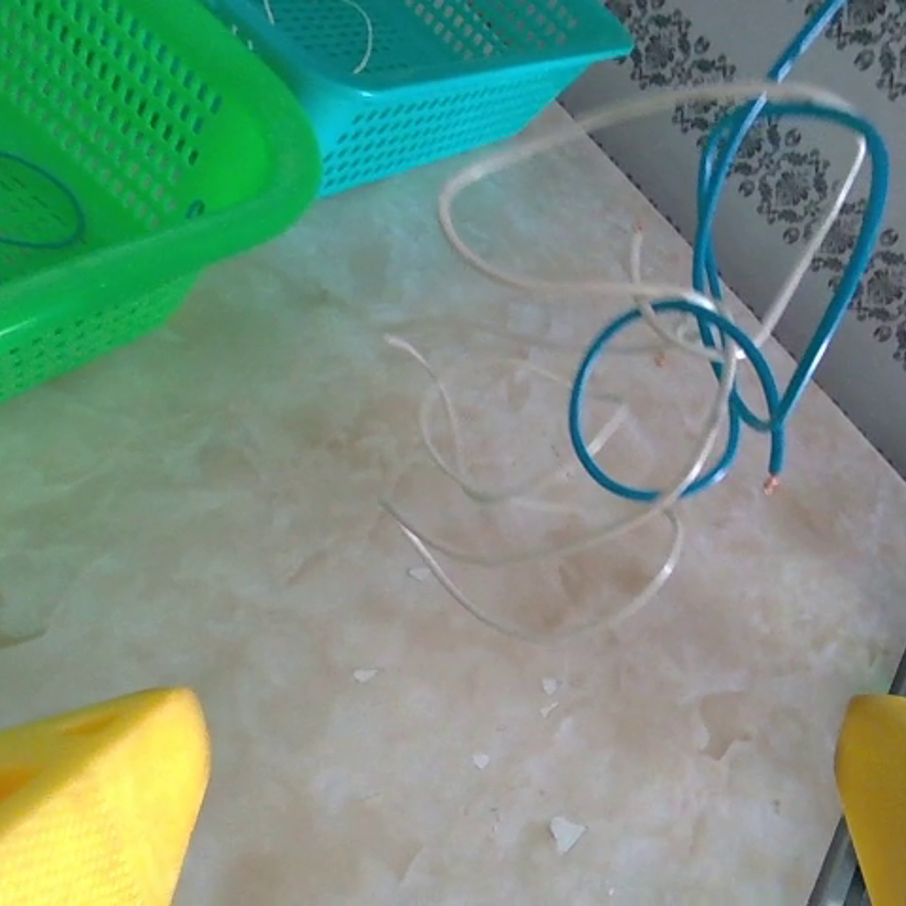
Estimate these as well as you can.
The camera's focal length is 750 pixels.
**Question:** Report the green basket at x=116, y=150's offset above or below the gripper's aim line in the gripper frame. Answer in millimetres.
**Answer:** up by 53 mm

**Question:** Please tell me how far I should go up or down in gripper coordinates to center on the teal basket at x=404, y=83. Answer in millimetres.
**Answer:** up by 78 mm

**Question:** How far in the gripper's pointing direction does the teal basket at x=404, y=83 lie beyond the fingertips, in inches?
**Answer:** about 11.2 in

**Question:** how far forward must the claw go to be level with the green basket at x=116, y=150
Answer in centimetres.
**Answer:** about 26.3 cm

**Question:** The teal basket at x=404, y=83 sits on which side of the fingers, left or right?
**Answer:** left

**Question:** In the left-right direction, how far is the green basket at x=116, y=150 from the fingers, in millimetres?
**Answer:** left by 170 mm

